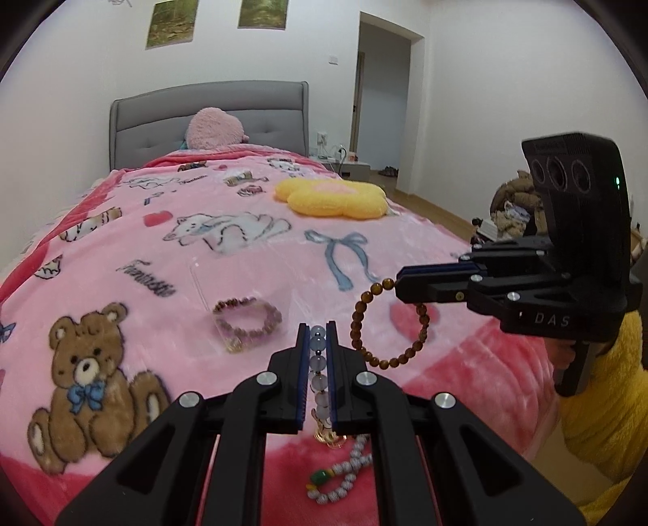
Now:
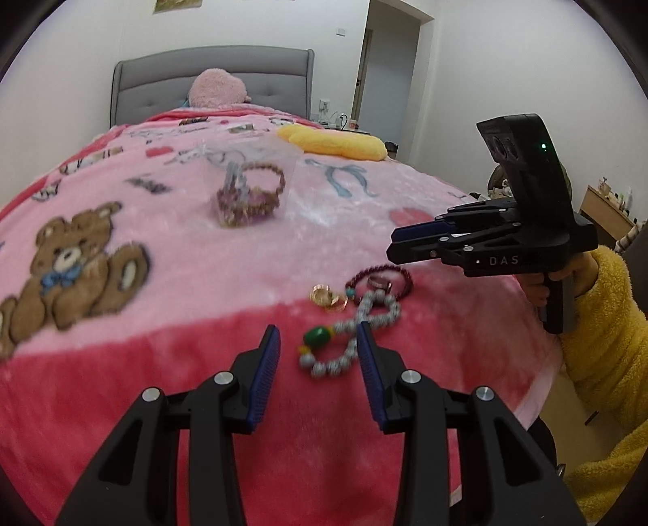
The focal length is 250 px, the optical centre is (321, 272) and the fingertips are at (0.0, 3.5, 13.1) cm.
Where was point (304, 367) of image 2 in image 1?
[311, 498]
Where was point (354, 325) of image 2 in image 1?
[349, 466]
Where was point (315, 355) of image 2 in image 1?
[320, 490]
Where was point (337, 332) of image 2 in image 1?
[336, 473]
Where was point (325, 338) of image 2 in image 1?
[327, 478]
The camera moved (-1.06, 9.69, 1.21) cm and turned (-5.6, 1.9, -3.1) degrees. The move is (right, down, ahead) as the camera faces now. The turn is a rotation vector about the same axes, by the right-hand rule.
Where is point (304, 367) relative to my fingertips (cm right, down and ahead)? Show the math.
Same point in image 1: (311, 498)
Lens distortion: too large to triangulate
Depth: about 12.4 cm
Right of the camera: about -0.9 cm
Down from the camera: about 5.0 cm
From the fingertips = (right, down, depth) - fingertips = (-0.9, 5.0, 12.4) - (0.0, 3.5, 13.1) = (-0.9, 1.5, -0.7) cm
Between the fingers? maybe
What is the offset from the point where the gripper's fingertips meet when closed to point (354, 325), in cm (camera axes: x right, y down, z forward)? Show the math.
Same point in image 1: (349, 466)
Lens distortion: too large to triangulate
Depth: about 14.1 cm
Right of the camera = (x - centre x) * depth / focal length = (354 - 321) * 14.1 / 250 = 1.9 cm
Down from the camera = (y - centre y) * depth / focal length = (325 - 272) * 14.1 / 250 = 3.0 cm
From the fingertips = (right, down, depth) - fingertips = (1.9, 3.0, 14.1) - (0.0, 3.5, 13.1) = (1.9, -0.5, 1.0) cm
Between the fingers? maybe
